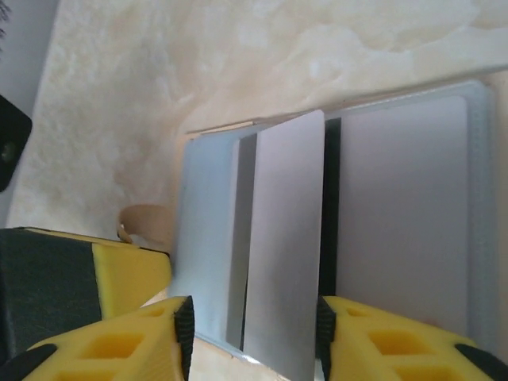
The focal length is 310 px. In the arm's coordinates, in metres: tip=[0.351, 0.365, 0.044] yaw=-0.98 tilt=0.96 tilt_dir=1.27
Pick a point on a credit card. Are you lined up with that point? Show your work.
Credit card: at (282, 238)
Spot straight below the gripper: (282, 307)
Offset right in the picture: about 0.000 m
Offset up in the picture: about 0.023 m
Picture right, in the arm's axes = (cos(yaw), sin(yaw)) = (cos(-0.98), sin(-0.98)) = (0.557, -0.830)
Picture up, in the arm's axes = (-sin(yaw), cos(yaw)) = (0.830, 0.557)
Move = offset right * picture right + offset up * picture up = 0.000 * (0.557, -0.830) + 0.023 * (0.830, 0.557) = (0.019, 0.013) m
New position = tip + move = (0.351, 0.365) + (0.019, 0.013) = (0.370, 0.378) m
Distance to move = sqrt(0.019^2 + 0.013^2) = 0.023 m
Lined up (within 0.02 m)? 0.023 >= 0.02, so no
